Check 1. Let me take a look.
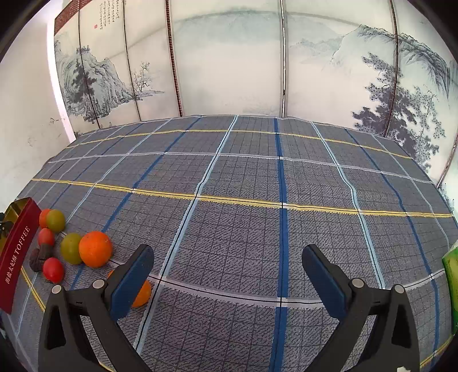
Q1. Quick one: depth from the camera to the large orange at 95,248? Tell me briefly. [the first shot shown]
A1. It's roughly 0.130 meters from the lens.

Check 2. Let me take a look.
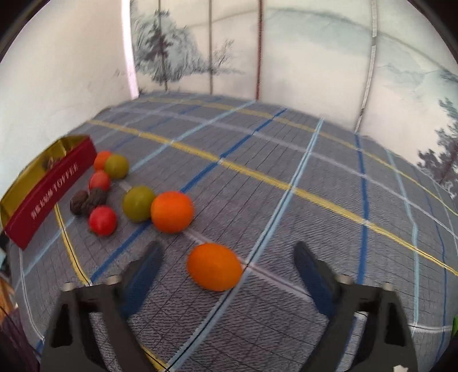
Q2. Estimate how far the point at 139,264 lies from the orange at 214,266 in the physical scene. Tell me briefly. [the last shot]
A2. Best guess: 0.050 meters.

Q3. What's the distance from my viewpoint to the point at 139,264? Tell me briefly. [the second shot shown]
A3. Depth: 0.077 meters.

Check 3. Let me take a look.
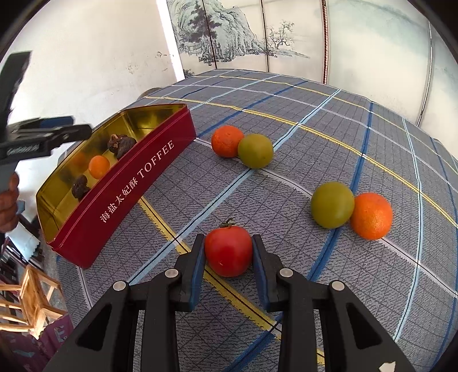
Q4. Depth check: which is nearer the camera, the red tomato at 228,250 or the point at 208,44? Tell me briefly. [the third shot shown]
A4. The red tomato at 228,250 is in front.

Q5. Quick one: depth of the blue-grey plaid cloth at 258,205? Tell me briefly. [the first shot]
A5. I'd estimate 0.199 meters.

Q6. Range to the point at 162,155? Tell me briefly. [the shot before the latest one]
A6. Somewhere near 0.257 meters.

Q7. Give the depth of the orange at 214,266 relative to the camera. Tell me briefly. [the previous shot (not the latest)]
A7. It's 0.109 meters away.

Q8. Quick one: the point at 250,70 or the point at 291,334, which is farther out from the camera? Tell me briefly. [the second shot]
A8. Looks like the point at 250,70.

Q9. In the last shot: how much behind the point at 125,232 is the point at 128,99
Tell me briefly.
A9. by 1.161 meters

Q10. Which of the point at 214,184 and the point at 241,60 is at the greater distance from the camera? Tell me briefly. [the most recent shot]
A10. I think the point at 241,60.

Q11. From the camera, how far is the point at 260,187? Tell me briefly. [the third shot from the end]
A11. Depth: 0.221 meters.

